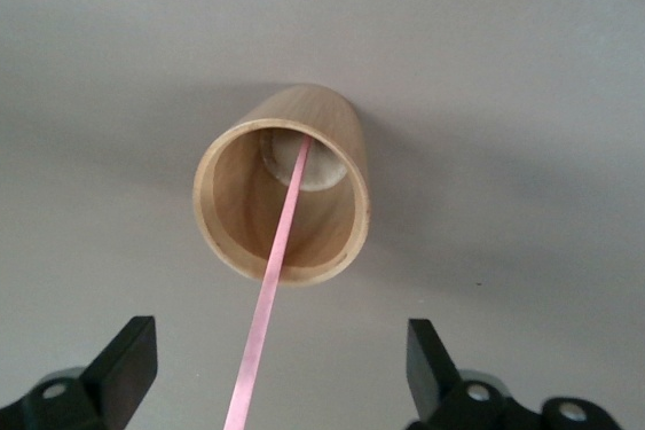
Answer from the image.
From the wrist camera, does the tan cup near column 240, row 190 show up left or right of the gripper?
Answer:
Left
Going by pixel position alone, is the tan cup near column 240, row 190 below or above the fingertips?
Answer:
Above
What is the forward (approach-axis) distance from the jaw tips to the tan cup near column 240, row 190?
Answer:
10.2 centimeters
